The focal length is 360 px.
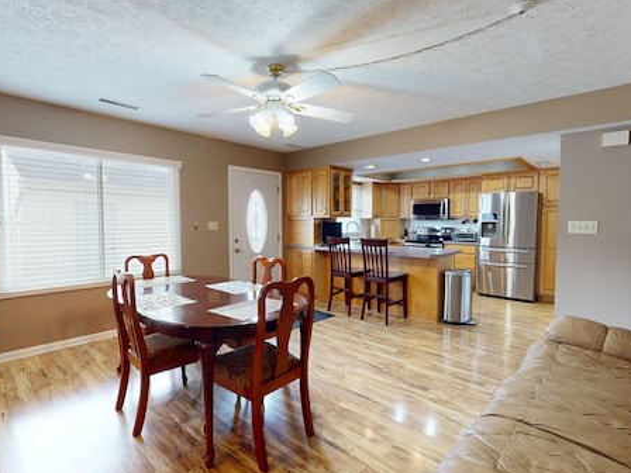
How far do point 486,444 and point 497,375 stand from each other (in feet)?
6.25

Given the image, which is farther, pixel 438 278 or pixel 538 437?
pixel 438 278

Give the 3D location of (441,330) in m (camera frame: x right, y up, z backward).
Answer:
(1.41, -1.06, -4.09)

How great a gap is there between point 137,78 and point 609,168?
409 centimetres

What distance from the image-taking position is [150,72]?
2.58 m

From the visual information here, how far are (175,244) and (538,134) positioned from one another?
13.2 ft

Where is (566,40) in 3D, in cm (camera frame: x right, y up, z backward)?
(151, 119, -222)

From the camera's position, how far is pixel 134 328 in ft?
6.54

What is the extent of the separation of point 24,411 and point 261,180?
150 inches

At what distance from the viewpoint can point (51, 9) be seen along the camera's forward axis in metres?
1.81

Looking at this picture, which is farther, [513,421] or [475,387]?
[475,387]

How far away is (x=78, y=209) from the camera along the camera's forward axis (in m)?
3.46

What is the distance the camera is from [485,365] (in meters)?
3.11

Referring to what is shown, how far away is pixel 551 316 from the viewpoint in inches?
186

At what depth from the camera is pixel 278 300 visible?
2.42m

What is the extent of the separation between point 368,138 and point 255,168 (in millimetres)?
1679

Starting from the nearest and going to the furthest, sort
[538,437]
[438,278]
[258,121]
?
1. [538,437]
2. [258,121]
3. [438,278]

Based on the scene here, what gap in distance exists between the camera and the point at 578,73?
2.74 m

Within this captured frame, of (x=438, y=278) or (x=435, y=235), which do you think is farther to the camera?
(x=435, y=235)

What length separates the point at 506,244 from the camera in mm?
5713

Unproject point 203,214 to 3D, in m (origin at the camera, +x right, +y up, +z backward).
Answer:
(-1.46, 0.28, -4.54)

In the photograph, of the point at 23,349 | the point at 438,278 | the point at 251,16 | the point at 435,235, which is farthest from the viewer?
the point at 435,235

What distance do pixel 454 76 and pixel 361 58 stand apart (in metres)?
0.82
